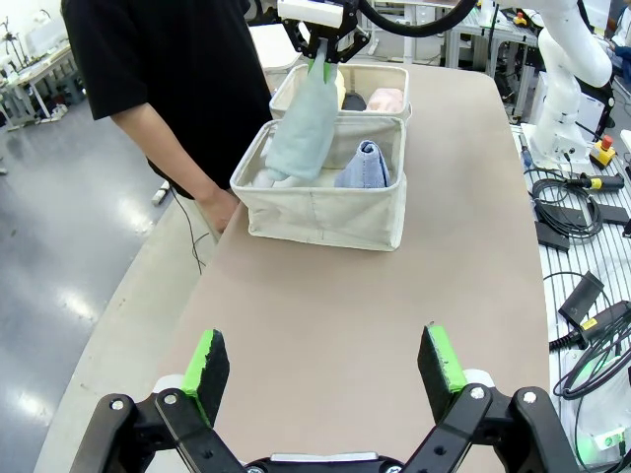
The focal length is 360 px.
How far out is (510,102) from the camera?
90.38 inches

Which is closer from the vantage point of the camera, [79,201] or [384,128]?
[384,128]

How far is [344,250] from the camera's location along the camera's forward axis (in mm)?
616

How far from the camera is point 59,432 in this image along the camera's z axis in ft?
3.935

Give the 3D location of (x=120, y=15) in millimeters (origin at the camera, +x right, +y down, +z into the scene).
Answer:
(-337, -393, 469)

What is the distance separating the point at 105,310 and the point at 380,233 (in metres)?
1.675

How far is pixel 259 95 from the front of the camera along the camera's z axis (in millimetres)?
813

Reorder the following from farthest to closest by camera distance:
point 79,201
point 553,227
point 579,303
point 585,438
point 79,201 → point 553,227 → point 579,303 → point 585,438

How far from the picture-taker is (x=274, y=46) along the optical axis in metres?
1.360

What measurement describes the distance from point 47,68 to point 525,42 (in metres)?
4.777

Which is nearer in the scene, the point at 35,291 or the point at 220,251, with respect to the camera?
the point at 220,251

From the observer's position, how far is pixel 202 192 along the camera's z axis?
761 millimetres

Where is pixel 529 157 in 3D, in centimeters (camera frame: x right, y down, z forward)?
(65.6, -25.5, 93.1)

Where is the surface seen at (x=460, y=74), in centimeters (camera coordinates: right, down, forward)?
(48.1, -54.7, 101.9)

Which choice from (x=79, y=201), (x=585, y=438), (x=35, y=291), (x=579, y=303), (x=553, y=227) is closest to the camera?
(x=585, y=438)

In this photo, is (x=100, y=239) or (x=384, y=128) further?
(x=100, y=239)

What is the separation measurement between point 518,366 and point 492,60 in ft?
7.384

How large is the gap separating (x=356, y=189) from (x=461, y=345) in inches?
11.03

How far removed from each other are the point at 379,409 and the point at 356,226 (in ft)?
0.940

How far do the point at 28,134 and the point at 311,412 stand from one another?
4910 mm

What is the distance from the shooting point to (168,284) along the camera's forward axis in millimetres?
1716

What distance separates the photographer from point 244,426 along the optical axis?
1.450ft

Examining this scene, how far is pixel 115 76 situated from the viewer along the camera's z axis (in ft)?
1.698
